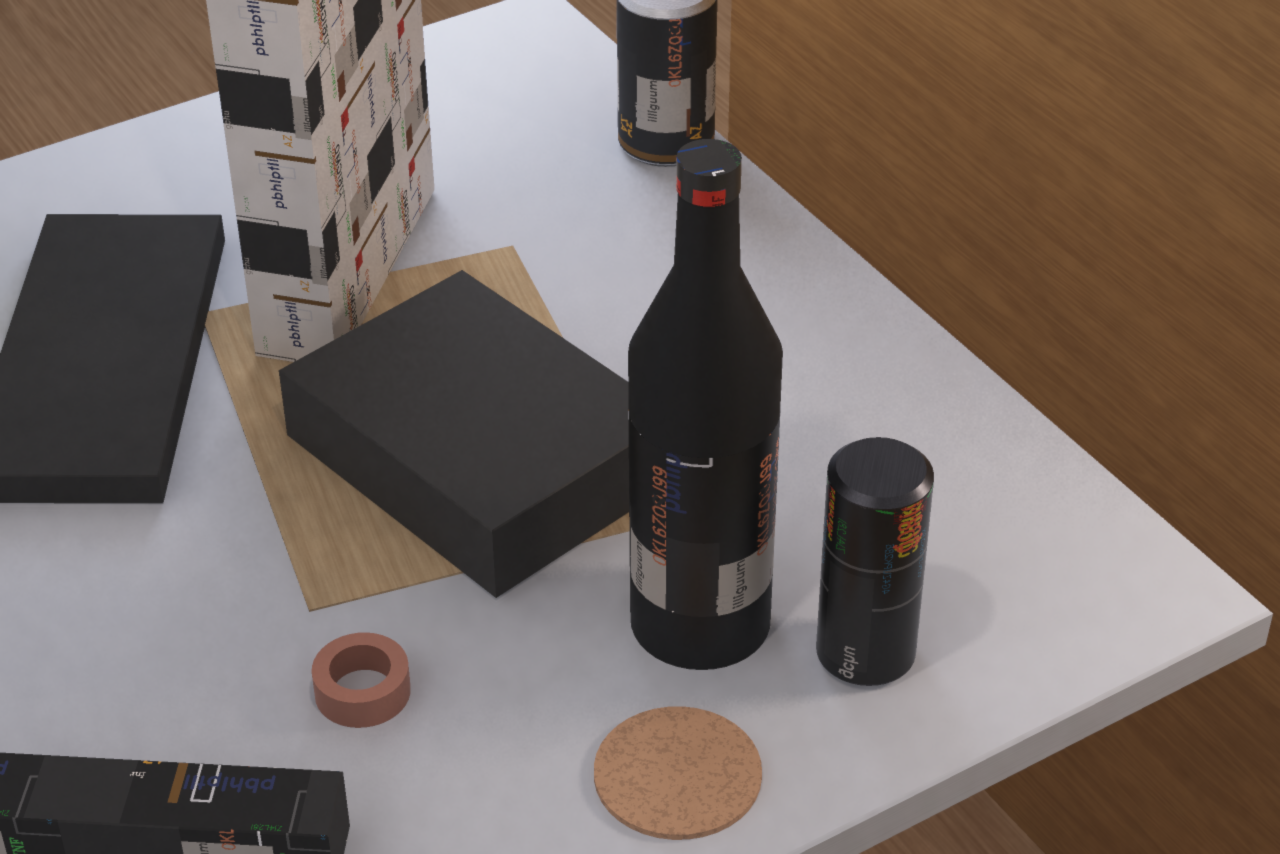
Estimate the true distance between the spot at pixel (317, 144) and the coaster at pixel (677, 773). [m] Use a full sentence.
The straight-line distance between the spot at pixel (317, 144) and the coaster at pixel (677, 773) is 0.42 m.
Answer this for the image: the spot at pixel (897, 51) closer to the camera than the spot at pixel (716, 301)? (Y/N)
N
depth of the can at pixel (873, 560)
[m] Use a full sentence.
From the lens, the can at pixel (873, 560) is about 1.20 m away.
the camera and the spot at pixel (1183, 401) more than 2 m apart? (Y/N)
N
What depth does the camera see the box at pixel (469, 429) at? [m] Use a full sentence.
The box at pixel (469, 429) is at a depth of 1.34 m.
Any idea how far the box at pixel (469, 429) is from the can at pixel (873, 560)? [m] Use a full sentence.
A straight line from the box at pixel (469, 429) to the can at pixel (873, 560) would be 0.26 m long.
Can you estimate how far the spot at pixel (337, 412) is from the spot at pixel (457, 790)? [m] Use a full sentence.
The real-world distance between the spot at pixel (457, 790) and the spot at pixel (337, 412) is approximately 0.25 m.
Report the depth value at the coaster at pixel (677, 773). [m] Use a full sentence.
The distance from the camera to the coaster at pixel (677, 773) is 1.21 m.
